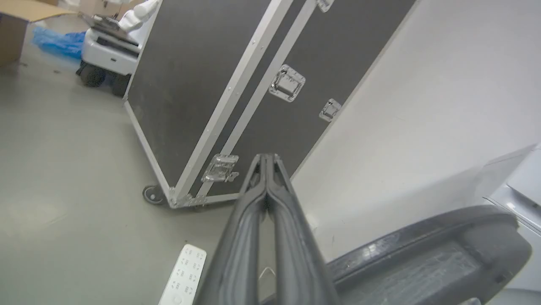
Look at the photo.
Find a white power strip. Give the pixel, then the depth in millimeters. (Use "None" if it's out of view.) (181,275), 721 millimetres
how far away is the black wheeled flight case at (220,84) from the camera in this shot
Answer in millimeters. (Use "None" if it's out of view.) ~709 millimetres
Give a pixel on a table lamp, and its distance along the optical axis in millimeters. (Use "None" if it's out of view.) None
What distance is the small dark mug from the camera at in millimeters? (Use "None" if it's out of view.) None
